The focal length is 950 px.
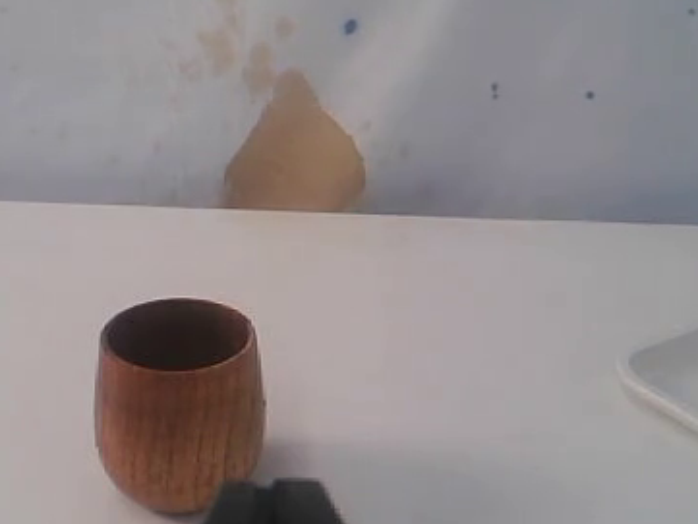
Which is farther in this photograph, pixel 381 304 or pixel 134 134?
pixel 134 134

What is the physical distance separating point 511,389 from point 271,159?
28.3 cm

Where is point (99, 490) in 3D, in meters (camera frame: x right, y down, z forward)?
(-0.109, 0.100, 0.407)

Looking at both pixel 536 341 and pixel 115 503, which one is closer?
pixel 115 503

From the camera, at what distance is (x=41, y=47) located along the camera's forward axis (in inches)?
26.02

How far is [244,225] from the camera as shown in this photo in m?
0.68

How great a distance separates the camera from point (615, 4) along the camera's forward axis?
0.67 meters

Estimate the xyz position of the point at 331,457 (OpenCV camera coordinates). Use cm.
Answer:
(-0.8, 9.1, 44.4)

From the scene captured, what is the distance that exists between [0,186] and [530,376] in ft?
1.38

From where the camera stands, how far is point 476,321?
57.7 cm

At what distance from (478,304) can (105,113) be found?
0.30m

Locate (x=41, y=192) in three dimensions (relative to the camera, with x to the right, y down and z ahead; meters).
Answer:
(-0.234, -0.053, 0.710)

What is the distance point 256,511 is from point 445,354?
0.44 meters

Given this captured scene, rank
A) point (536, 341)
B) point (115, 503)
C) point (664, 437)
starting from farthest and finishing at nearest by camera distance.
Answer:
point (536, 341), point (664, 437), point (115, 503)

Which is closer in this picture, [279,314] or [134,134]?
[279,314]

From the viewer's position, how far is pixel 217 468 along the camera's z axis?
0.39 metres

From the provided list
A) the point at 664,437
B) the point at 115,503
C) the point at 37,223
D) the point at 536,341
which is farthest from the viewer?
the point at 37,223

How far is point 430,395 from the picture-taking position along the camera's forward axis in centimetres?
49.9

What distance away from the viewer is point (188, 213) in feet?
2.28

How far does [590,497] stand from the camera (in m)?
0.43

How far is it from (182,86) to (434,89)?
180mm

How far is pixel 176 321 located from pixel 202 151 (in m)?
0.30

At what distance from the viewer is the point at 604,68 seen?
0.69 meters
